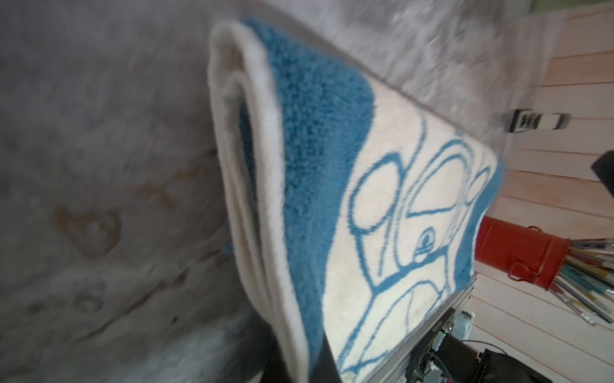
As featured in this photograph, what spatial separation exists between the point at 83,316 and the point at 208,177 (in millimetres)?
54

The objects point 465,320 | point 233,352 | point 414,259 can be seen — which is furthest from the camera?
point 465,320

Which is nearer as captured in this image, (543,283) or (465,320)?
(543,283)

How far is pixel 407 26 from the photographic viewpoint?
0.414 ft

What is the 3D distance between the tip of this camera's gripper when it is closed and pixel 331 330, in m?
0.039

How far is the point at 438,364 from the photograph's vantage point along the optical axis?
1.250 ft

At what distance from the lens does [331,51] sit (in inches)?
3.80

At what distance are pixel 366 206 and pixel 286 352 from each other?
68 millimetres

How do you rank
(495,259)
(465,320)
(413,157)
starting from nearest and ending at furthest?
(413,157)
(495,259)
(465,320)

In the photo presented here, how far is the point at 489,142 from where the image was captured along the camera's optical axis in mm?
315

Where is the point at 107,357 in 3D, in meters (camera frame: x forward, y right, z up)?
(0.072, -0.065, -0.051)

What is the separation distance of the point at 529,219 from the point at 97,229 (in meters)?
0.798

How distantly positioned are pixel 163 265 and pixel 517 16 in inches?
15.89

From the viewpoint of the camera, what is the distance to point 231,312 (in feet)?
0.328

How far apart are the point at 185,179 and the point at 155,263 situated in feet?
0.096

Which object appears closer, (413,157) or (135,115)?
(135,115)

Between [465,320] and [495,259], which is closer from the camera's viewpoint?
[495,259]

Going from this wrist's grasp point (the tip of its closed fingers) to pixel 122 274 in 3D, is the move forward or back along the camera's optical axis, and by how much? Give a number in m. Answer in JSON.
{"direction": "back", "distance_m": 0.025}

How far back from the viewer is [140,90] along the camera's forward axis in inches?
2.37

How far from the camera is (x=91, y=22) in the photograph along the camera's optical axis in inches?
2.03

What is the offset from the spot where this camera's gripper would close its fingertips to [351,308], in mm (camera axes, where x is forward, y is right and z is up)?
(32, 31, -11)

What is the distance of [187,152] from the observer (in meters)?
0.071

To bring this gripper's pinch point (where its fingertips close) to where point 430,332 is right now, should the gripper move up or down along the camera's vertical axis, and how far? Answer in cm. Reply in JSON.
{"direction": "down", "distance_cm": 18.0}

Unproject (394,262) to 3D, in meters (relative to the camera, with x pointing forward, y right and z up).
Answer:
(0.144, 0.062, -0.042)

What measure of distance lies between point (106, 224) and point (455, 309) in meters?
0.675

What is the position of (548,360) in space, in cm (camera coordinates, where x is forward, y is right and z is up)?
(52.9, 61.2, -37.7)

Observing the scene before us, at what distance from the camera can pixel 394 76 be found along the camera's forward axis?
5.09 inches
